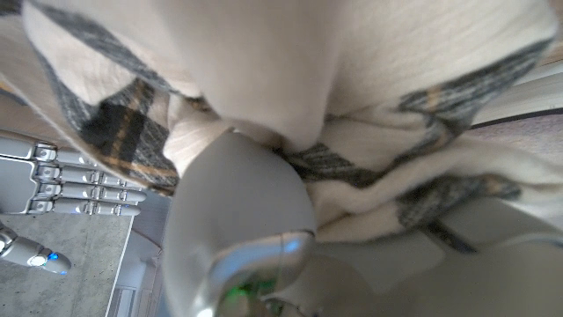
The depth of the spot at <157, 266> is 699 mm.
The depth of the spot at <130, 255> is 630 mm.
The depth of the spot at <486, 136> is 238 mm.
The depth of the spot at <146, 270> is 667 mm.
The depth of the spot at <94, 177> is 257 mm.
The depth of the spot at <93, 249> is 665 mm.
